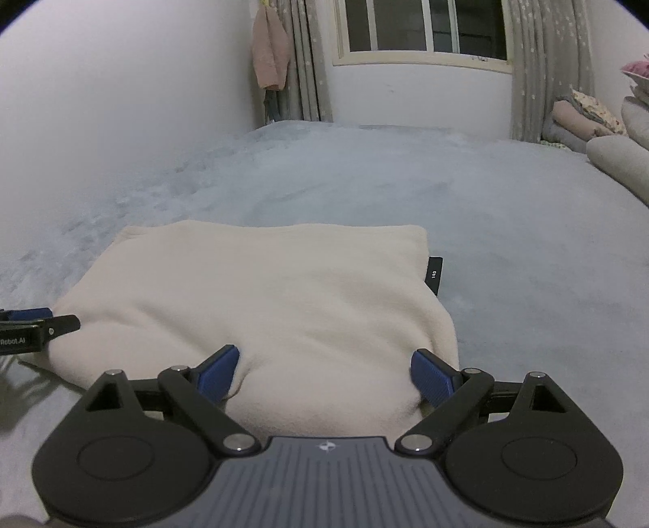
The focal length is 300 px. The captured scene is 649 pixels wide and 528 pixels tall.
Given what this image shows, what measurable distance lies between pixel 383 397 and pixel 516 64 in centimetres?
240.2

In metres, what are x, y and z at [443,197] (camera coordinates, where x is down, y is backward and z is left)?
(-0.122, -0.414, -0.172)

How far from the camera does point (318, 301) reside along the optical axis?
0.175 m

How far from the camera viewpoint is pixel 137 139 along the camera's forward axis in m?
1.196

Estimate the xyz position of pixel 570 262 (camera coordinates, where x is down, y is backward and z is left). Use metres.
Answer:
(-0.018, -0.248, -0.265)

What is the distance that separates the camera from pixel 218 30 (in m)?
1.452

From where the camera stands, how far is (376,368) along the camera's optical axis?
0.445 ft

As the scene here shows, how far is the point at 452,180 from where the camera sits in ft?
1.568

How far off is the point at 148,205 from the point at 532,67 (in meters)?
2.371

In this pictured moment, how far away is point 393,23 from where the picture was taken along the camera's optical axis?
5.517 ft

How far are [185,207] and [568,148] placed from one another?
197.4cm

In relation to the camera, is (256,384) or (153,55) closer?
(256,384)

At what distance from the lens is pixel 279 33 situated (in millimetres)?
1602

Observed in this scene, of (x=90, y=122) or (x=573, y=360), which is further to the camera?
(x=90, y=122)

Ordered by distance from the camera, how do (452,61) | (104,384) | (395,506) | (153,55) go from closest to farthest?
(395,506) < (104,384) < (153,55) < (452,61)

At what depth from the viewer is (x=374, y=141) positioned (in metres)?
0.821

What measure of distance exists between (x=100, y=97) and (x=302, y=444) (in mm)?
1602

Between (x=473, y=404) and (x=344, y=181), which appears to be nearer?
(x=473, y=404)

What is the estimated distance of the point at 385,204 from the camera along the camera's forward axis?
397 millimetres

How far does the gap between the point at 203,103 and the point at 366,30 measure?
4.615 ft

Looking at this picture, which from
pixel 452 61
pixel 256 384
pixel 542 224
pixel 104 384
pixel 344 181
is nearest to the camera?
pixel 104 384

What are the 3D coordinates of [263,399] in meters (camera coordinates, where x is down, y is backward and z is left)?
(0.052, -0.121, 0.027)

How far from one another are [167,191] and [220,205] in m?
0.226
